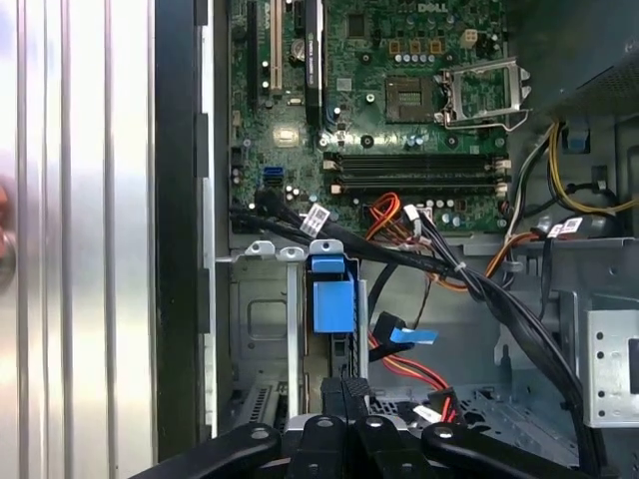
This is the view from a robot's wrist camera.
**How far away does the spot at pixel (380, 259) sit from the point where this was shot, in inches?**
11.4 in

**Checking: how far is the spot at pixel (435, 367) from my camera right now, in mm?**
363 mm

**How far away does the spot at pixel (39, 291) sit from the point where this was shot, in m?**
0.360 m

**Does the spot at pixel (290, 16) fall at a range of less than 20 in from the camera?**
yes

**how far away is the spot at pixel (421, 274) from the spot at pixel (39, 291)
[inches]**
13.8 in

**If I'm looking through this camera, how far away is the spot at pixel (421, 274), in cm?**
36.4 cm

